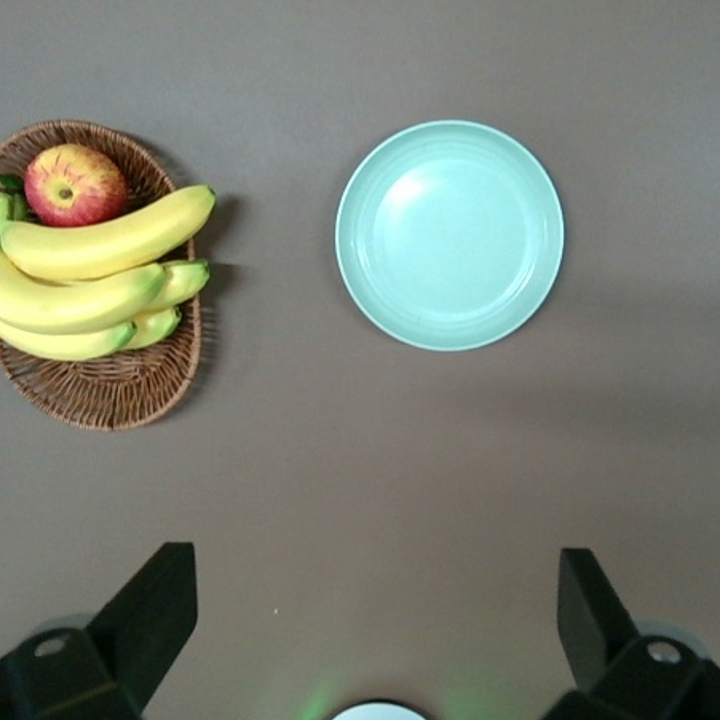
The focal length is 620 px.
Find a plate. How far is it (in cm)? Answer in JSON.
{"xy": [449, 238], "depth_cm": 55.8}
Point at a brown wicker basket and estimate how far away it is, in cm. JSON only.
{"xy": [122, 390], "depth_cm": 59.5}
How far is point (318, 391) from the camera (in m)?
0.602
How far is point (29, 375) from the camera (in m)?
0.581
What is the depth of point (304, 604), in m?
0.659
